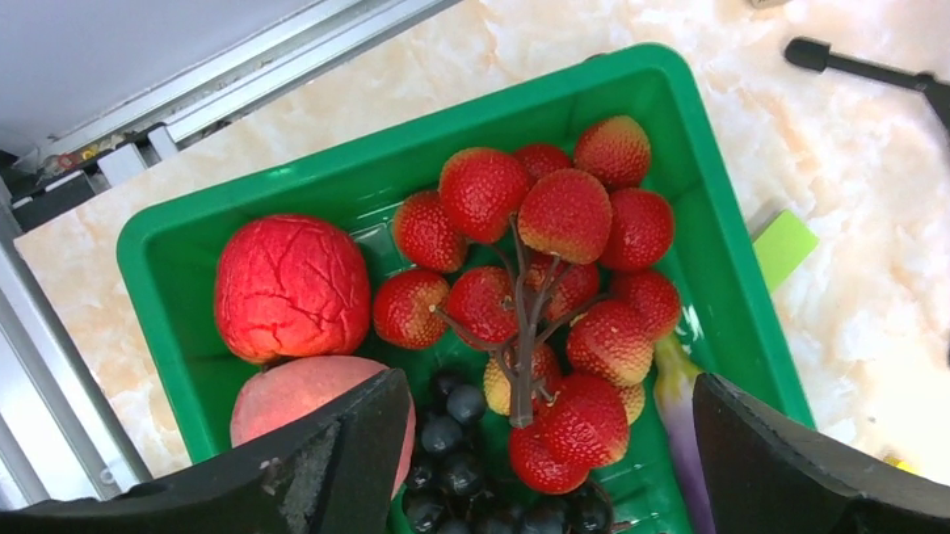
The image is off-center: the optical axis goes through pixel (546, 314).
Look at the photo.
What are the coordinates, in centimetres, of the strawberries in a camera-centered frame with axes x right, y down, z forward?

(0.5, -3.8, 22.2)

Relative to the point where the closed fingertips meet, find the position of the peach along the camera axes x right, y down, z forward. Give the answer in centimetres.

(-9.1, 1.1, 6.9)

